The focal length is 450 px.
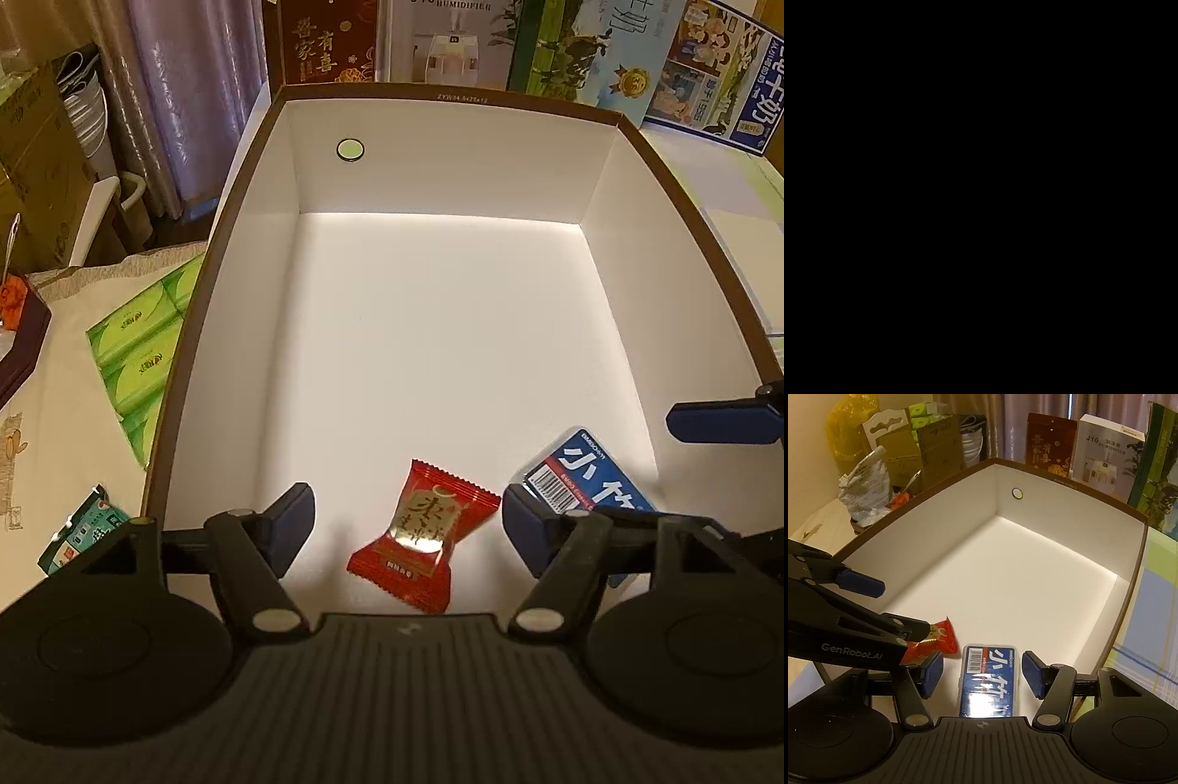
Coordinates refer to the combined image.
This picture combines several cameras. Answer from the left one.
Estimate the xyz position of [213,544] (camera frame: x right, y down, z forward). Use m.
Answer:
(-0.039, 0.033, 0.089)

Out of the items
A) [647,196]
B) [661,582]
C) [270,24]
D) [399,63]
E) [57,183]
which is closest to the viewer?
[661,582]

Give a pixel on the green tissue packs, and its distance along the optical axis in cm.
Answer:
(138, 357), 48.8 cm

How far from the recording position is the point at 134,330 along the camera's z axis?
50.7cm

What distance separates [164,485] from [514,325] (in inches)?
9.40

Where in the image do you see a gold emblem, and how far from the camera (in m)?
(424, 537), 0.200 m

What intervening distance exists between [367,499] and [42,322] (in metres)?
0.752

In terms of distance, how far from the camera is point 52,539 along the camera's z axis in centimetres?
43.8

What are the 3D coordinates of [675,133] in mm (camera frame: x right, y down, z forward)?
(403, -371, 469)

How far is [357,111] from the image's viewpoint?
262 millimetres

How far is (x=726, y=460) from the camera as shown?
0.179 meters

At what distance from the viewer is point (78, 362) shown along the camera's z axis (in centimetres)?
59.4

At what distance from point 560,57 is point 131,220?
129.0 centimetres

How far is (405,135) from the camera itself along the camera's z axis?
280 millimetres

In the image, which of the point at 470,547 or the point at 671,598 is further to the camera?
the point at 470,547

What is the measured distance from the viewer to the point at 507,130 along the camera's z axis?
271 millimetres

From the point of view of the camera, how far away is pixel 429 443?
0.252 m

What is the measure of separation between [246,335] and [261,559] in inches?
6.17

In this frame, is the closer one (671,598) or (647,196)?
(671,598)
